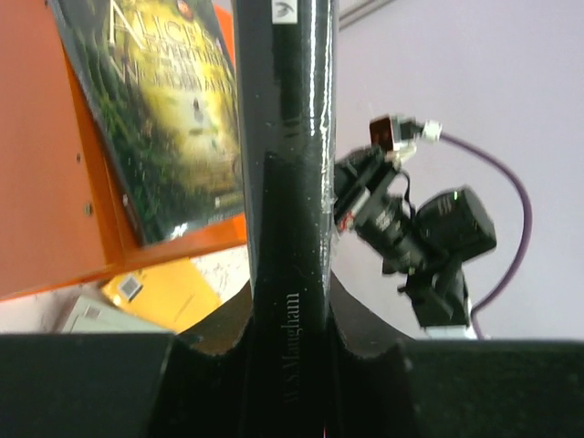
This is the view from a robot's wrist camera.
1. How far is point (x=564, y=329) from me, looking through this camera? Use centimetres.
69.0
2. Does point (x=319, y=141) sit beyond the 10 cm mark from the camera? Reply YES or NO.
NO.
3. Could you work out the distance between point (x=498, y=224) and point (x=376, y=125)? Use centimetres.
47.3
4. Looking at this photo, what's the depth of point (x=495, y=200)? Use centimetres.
73.5
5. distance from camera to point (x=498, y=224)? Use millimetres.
738
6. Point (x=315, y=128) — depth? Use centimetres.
7.2
